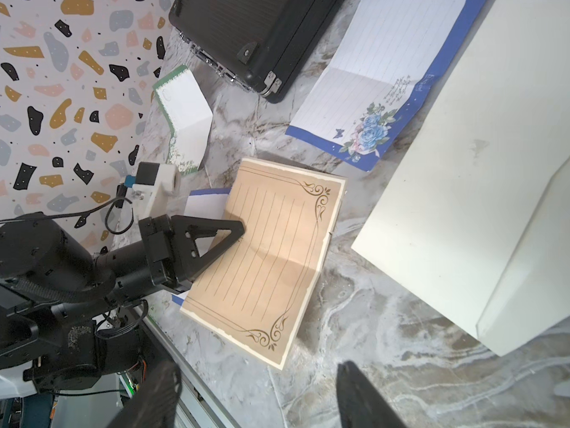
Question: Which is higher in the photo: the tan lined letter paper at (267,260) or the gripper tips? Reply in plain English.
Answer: In the photo, the tan lined letter paper at (267,260) appears higher than the gripper tips.

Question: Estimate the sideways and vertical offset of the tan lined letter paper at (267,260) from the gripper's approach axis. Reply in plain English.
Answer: It's 8 mm right and 92 mm down.

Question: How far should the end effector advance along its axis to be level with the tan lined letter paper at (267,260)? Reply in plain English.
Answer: Roughly 192 mm ahead of the tips.

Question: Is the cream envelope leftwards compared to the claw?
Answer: no

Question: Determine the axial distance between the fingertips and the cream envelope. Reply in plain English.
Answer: 140 mm.

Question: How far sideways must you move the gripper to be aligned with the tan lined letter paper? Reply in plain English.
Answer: Looks like 8 mm right.

